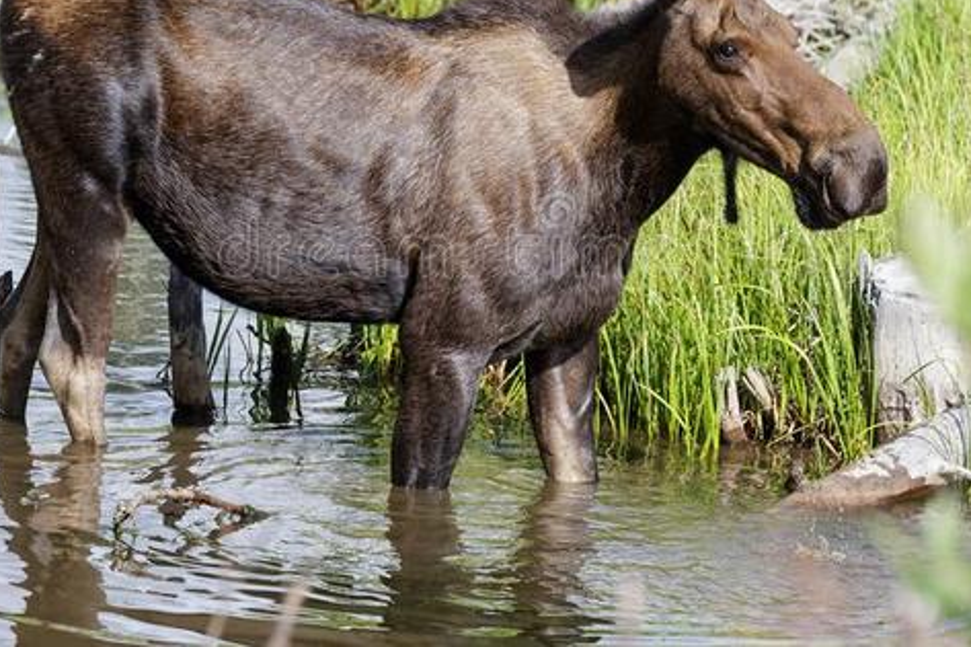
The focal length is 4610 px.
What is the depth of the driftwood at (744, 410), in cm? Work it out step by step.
Opposite edges: (749, 366), (748, 443)
Actual size ~ 25.6 cm
Size in the image = sqrt((749 - 748)**2 + (443 - 366)**2) = 77 px
Depth = focal length * actual size / size in the image = 4610 * 25.6 / 77 = 1532.7 cm
